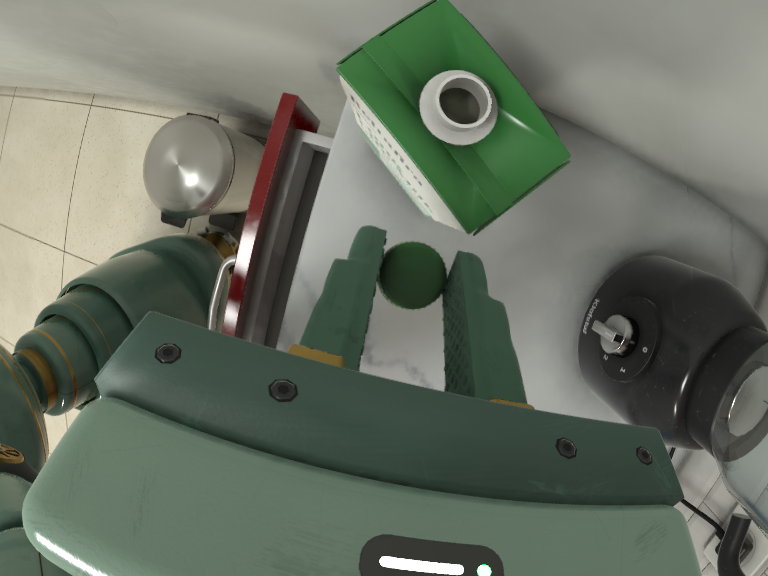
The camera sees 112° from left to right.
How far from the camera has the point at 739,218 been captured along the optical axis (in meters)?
0.32

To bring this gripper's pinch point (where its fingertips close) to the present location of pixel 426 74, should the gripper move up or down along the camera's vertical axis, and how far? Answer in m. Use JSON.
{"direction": "up", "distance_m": 0.076}

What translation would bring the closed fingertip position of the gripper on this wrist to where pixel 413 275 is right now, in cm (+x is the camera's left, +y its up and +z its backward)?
(0.1, -0.6, 0.5)

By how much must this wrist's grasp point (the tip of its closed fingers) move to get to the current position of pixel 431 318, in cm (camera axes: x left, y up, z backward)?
(-3.2, -3.9, -21.2)

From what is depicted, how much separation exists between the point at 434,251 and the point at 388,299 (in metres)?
0.03

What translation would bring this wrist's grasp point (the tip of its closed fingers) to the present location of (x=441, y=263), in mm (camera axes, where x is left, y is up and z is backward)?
(-9, -1, 5)

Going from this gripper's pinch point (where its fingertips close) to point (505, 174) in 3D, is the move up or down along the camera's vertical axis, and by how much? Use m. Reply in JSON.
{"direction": "up", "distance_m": 0.036}

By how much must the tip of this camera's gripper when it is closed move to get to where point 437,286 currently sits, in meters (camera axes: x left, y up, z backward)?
(-0.008, -0.010, 0.005)

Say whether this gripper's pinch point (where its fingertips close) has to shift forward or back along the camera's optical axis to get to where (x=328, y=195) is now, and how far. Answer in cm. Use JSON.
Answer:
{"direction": "forward", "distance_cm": 18.9}

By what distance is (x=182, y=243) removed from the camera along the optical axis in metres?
0.95

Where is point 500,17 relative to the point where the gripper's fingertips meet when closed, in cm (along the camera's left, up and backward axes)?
(-5.8, 15.2, -3.9)

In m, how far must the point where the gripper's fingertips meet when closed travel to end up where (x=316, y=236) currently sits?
0.21

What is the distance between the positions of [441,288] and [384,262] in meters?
0.02

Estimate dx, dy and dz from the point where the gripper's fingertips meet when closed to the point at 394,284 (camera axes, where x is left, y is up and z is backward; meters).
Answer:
(0.008, -0.009, 0.006)

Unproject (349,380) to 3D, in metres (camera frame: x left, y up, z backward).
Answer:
(0.006, -0.015, -0.064)

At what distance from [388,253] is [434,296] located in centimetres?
2.4

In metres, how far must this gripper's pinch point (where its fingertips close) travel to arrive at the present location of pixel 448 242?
0.20

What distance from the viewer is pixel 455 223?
6.53 inches

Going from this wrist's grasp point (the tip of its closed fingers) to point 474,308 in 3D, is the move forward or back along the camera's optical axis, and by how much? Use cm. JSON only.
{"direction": "back", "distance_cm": 3.6}

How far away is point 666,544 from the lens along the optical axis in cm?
4.5
